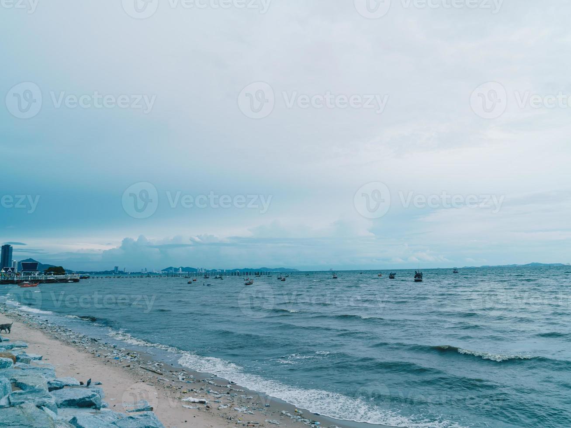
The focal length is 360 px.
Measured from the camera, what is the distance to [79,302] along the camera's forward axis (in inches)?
2029

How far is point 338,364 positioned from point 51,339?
16.6 meters

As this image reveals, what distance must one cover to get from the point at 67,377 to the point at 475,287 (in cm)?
7291

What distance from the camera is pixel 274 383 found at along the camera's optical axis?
48.2 ft

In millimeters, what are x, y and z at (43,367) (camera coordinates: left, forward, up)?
(7325, 11003, -4670)

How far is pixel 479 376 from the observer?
49.5ft

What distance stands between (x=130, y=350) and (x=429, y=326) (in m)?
20.1

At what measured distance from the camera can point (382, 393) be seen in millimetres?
13488

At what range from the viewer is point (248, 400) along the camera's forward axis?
12.6 m

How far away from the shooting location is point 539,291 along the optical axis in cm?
5545

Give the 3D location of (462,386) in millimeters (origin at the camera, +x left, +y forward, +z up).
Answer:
(-6917, 14138, -6730)

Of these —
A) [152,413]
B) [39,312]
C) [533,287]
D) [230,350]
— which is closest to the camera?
[152,413]

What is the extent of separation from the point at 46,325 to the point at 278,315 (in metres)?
18.9

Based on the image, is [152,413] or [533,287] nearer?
[152,413]

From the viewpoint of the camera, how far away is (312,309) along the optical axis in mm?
38580

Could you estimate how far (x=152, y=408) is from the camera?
9.94 metres

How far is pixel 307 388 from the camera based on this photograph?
14095 mm

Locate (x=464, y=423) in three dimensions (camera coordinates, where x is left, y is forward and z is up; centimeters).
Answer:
(-545, 1105, -639)

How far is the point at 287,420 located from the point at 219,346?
1151 centimetres

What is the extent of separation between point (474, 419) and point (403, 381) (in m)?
3.65

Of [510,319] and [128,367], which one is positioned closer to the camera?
[128,367]

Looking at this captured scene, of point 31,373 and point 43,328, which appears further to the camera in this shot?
point 43,328

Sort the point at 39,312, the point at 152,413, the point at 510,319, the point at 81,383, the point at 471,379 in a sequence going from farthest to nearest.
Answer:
the point at 39,312
the point at 510,319
the point at 471,379
the point at 81,383
the point at 152,413
